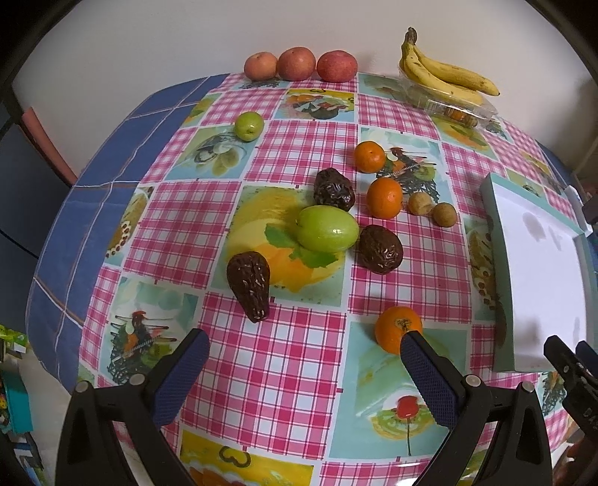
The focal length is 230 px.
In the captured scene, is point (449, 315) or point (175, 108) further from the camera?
point (175, 108)

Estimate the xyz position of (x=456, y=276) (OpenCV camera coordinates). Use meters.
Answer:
(0.151, 0.014, 0.188)

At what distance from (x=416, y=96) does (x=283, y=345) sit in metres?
0.417

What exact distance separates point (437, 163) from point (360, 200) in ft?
0.454

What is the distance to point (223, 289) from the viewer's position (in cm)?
19.4

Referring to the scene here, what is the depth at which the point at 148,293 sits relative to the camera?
194 millimetres

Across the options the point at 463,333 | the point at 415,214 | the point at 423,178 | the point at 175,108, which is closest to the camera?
the point at 463,333

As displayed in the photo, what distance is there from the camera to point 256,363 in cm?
16.7

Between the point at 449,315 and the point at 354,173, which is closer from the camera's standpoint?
the point at 449,315

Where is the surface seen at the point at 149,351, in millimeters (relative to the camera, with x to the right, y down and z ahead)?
(-145, 84, 170)

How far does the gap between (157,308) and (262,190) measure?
0.536ft

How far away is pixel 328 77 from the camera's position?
0.332 metres

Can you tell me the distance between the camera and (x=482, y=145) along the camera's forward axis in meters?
0.260

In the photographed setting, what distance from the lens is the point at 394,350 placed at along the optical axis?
14.8 centimetres

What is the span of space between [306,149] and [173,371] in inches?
10.50

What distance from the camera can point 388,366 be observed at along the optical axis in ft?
0.529

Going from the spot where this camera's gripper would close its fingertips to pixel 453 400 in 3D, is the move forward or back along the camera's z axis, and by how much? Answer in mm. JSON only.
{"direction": "back", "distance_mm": 75}

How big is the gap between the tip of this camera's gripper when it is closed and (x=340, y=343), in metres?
0.058

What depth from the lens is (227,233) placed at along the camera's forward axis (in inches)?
8.52

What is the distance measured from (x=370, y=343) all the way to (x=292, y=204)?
15.0 cm

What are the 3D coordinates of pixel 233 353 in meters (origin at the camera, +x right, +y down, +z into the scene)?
(-0.057, 0.074, 0.171)

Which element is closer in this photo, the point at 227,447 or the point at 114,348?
the point at 227,447

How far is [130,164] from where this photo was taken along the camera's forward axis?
284mm

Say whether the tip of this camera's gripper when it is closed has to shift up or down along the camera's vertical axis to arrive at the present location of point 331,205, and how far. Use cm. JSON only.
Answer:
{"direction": "up", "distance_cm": 8.5}

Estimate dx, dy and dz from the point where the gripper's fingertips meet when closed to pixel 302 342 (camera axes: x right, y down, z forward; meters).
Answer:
(0.000, 0.028, 0.043)

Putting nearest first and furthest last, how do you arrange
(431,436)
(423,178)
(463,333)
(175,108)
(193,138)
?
(431,436) → (463,333) → (423,178) → (193,138) → (175,108)

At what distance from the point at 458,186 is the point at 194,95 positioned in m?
0.534
